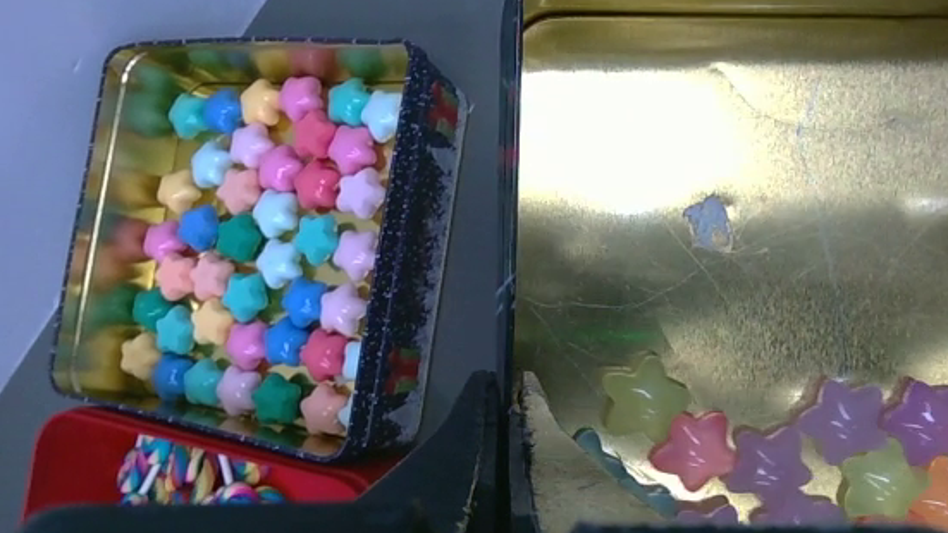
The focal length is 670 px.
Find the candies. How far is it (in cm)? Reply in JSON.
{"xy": [835, 447], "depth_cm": 17.2}
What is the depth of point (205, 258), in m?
0.331
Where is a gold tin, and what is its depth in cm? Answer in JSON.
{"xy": [769, 147], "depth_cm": 17.3}
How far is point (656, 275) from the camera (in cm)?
17.3
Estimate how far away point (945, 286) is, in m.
0.173
